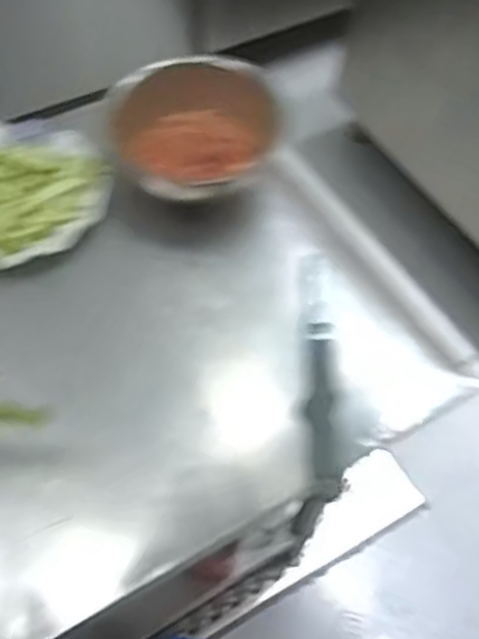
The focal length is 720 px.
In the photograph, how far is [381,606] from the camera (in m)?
1.425

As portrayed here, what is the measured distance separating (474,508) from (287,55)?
1.261 metres

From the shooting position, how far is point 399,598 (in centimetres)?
143.6

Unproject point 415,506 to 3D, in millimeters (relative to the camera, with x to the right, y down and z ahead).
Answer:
(365, 389, 1533)

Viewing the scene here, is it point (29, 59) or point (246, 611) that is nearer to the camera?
point (246, 611)

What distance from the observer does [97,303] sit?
81.0cm

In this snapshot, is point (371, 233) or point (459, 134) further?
point (371, 233)

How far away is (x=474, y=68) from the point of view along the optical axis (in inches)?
61.55

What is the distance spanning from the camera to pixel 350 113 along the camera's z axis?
6.545ft

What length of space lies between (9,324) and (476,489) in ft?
3.733

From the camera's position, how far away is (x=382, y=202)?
2016 mm

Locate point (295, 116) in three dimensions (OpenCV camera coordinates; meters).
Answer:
(0.159, -0.584, 2.047)

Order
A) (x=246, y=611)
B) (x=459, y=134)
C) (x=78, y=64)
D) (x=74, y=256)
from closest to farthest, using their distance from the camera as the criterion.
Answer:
(x=74, y=256) → (x=246, y=611) → (x=459, y=134) → (x=78, y=64)

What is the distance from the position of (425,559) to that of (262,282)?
90.5 centimetres

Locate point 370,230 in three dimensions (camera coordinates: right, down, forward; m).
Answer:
(0.368, -0.251, 2.041)

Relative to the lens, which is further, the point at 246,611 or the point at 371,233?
the point at 371,233

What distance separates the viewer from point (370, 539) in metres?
1.480

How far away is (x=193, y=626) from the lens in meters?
1.365

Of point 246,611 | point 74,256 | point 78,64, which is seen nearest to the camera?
point 74,256

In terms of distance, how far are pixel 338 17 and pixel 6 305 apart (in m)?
1.445

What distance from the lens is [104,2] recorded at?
174.9 centimetres

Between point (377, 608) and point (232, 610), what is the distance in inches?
10.98

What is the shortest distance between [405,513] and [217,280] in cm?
91.0
